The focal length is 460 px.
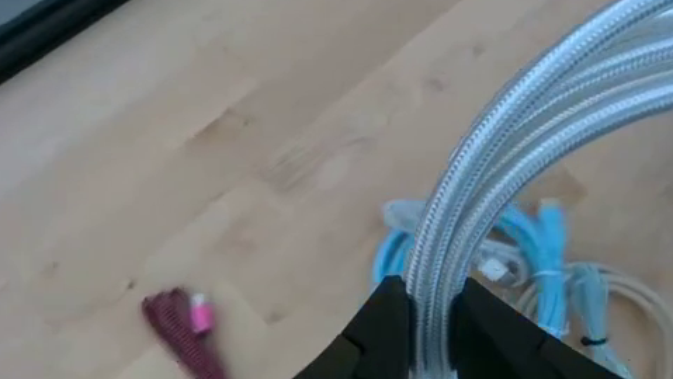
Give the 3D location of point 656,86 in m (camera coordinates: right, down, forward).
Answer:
(0.062, -0.020, 0.082)

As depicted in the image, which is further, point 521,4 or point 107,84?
point 521,4

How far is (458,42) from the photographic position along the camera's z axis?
37.3 cm

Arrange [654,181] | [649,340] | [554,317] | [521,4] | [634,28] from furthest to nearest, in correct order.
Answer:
[521,4] > [654,181] > [649,340] > [554,317] > [634,28]

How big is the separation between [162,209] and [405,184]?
17.5 cm

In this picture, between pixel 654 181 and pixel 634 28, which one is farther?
pixel 654 181

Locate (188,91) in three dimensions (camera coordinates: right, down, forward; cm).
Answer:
(-10.7, -7.1, 35.1)

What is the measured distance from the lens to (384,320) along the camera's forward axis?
0.079 m

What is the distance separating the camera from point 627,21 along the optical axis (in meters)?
0.076

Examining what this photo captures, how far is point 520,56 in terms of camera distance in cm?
37.3

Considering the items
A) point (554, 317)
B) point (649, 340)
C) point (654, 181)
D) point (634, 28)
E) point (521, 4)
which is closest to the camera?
point (634, 28)

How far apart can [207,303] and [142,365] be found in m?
0.056

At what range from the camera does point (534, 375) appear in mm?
58

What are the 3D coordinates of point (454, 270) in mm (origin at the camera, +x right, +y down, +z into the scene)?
(24, 16, 88)

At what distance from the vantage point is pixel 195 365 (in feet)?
0.985

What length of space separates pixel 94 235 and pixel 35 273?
1.68 inches

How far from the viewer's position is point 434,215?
88 millimetres

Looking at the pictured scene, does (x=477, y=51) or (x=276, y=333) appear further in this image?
(x=477, y=51)

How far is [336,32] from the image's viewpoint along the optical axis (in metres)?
0.368

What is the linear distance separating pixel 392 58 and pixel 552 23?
148 millimetres

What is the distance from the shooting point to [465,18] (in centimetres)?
37.8

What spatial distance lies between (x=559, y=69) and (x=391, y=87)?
0.287m

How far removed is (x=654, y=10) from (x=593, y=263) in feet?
1.022
